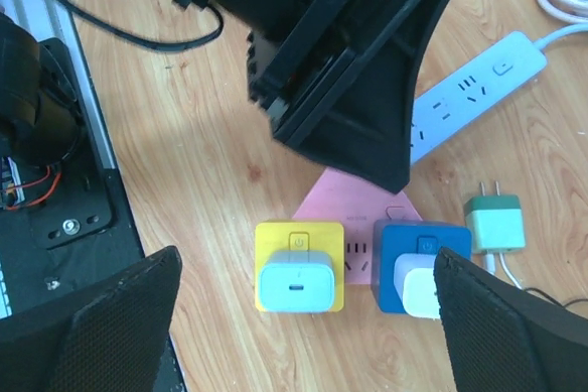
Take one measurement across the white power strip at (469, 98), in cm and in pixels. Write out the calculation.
Actual span ≈ 4.4 cm
Edge pixels: (452, 74), (481, 114)
Span in pixels = √((481 - 452)² + (114 - 74)²) = 49 px
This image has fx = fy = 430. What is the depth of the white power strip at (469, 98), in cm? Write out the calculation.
Distance from the camera = focal length × actual span / span in pixels = 430 × 4.4 / 49 = 38.6 cm
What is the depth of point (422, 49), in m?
0.172
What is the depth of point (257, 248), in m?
0.285
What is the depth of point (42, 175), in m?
0.382
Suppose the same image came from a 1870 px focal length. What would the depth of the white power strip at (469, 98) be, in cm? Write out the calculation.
Distance from the camera = focal length × actual span / span in pixels = 1870 × 4.4 / 49 = 167.9 cm
